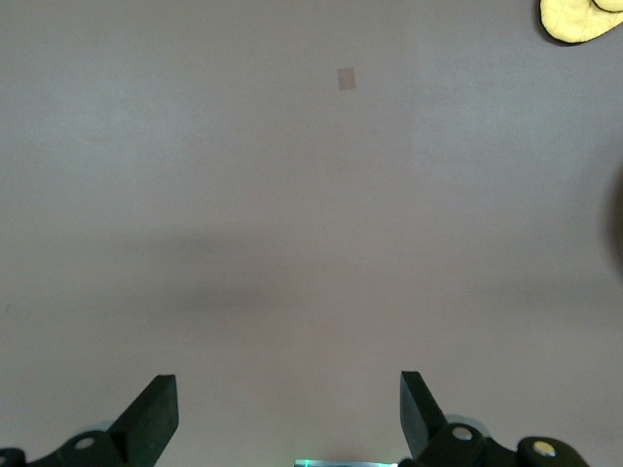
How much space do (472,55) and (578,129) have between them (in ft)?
0.602

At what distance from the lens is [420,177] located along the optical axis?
0.555 metres

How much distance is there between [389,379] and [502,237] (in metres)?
0.290

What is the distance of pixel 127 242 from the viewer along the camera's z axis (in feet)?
2.003

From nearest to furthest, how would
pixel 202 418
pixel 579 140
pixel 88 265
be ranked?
pixel 579 140, pixel 88 265, pixel 202 418

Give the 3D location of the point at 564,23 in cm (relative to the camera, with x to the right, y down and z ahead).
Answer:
(32.7, -28.1, 49.1)

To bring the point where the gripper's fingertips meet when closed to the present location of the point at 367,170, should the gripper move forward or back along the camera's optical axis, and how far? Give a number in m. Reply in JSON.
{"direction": "forward", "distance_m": 0.393}

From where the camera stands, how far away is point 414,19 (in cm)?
51.5

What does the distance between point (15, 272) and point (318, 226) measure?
0.525 meters

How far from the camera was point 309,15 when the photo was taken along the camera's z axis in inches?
20.58

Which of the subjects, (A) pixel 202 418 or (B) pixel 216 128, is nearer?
(B) pixel 216 128

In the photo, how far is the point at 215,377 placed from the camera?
2.122 ft

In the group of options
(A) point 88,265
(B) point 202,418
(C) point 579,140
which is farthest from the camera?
(B) point 202,418

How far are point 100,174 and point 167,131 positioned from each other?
0.132 meters

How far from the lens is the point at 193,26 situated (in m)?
0.538

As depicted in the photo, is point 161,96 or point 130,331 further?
point 130,331

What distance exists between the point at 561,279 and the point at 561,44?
33.6 centimetres

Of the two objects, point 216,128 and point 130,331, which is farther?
point 130,331

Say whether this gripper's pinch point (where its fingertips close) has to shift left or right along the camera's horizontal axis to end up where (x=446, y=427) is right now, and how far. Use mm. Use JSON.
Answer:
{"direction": "right", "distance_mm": 48}

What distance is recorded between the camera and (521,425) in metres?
0.623

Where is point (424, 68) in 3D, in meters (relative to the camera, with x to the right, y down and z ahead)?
(0.155, -0.237, 0.526)

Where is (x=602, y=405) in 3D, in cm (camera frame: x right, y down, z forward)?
(46.5, 27.1, 60.6)

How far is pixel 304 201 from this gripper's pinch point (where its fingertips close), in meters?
0.426

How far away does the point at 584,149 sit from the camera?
532 mm

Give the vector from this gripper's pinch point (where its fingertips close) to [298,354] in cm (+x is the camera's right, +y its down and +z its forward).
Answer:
(-1.7, 13.2, 46.2)

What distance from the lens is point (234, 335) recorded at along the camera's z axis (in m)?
0.629

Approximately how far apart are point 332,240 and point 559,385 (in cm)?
43.7
